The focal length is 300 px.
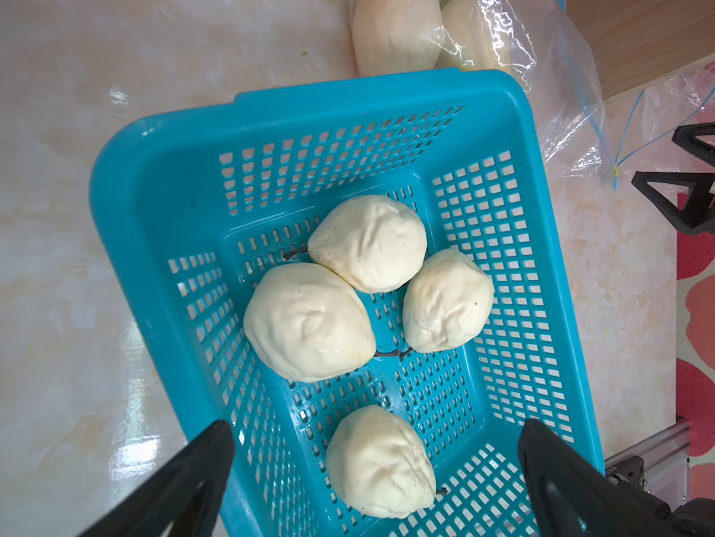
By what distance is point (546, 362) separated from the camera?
0.26 meters

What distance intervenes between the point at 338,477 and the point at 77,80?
11.75 inches

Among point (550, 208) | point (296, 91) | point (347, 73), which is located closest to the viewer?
point (296, 91)

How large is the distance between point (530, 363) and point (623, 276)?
0.34m

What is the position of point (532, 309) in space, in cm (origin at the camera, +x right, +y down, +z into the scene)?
(15.2, 3.3, 25.0)

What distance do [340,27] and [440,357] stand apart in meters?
0.31

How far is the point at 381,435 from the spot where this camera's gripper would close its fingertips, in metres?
0.15

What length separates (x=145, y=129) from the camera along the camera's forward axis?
0.12 meters

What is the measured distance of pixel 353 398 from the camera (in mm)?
270

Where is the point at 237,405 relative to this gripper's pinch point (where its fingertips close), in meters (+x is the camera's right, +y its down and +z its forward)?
(-0.069, 0.018, 0.067)

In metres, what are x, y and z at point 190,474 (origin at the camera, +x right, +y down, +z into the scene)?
(-0.041, 0.048, 0.078)

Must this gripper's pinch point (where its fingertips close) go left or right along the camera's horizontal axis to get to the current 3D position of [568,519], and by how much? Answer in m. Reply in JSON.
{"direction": "right", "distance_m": 0.048}

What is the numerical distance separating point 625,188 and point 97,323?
0.68 metres

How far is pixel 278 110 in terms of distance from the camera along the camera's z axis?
14.1 centimetres

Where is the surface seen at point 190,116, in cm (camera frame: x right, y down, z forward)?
(-6.8, -5.8, 12.7)

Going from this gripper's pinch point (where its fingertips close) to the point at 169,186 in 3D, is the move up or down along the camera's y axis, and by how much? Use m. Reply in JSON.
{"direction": "up", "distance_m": 0.084}

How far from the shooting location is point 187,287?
0.491ft

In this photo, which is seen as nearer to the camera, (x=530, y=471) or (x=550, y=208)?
(x=530, y=471)

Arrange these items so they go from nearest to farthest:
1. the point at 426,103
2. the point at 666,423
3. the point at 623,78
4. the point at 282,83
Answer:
the point at 426,103
the point at 282,83
the point at 623,78
the point at 666,423

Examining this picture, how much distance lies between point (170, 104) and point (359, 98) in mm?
144

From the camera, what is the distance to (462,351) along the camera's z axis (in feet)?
1.05

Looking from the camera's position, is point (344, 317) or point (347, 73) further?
point (347, 73)

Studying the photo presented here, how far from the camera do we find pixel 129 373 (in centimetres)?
20.9

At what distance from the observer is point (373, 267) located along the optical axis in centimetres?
20.5

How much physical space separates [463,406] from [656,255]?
0.49 meters

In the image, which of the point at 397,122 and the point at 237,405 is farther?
the point at 397,122

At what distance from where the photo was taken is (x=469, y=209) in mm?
275
